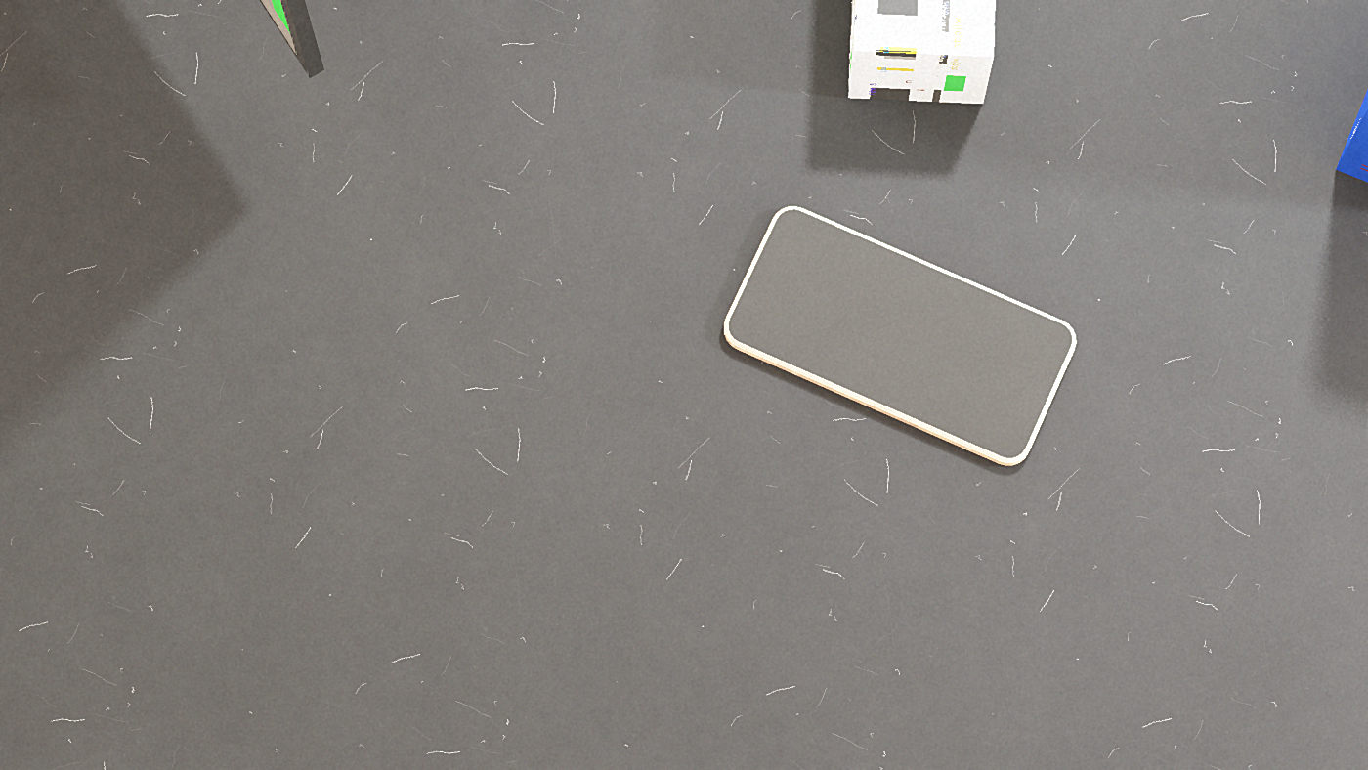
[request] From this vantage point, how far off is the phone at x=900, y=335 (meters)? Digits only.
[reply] 1.75
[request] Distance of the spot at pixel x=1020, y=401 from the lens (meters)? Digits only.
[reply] 1.74
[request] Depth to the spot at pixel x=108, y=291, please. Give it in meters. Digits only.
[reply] 1.77
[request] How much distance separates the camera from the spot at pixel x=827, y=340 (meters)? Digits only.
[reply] 1.75
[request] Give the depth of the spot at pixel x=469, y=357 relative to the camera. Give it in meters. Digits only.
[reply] 1.76
